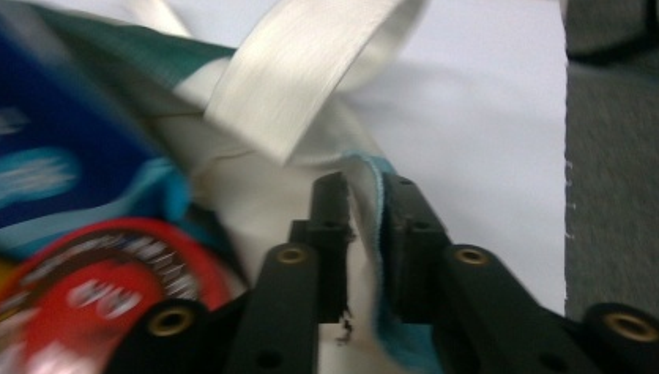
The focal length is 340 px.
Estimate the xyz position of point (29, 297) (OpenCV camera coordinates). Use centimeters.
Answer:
(-8.0, 3.0, 9.1)

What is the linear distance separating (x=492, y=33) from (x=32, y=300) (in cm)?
27.6

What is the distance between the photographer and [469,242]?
17.0cm

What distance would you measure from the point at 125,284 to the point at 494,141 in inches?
7.47

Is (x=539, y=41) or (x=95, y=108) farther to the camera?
(x=539, y=41)

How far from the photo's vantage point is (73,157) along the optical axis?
83 mm

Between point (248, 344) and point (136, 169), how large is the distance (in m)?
0.071

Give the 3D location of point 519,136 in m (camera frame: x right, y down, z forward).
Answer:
(0.109, -0.029, 0.196)

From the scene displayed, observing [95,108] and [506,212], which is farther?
[506,212]

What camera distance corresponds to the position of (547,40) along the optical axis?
0.229 m

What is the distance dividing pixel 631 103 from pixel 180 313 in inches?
51.24

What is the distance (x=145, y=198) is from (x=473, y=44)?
0.732 feet

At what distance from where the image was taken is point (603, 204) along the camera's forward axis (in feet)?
2.766

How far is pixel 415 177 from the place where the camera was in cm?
18.8

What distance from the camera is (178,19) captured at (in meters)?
0.259

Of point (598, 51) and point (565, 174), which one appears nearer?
point (565, 174)

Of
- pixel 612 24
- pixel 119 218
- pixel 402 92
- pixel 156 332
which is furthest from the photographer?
pixel 612 24

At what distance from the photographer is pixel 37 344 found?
0.276ft

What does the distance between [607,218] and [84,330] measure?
3.426ft

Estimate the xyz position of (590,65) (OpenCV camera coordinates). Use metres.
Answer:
(0.792, -0.369, 1.037)

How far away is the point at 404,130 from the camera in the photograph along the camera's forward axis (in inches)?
7.99

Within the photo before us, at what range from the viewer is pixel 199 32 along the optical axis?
25.2cm

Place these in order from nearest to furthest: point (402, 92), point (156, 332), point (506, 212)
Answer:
point (156, 332) → point (506, 212) → point (402, 92)
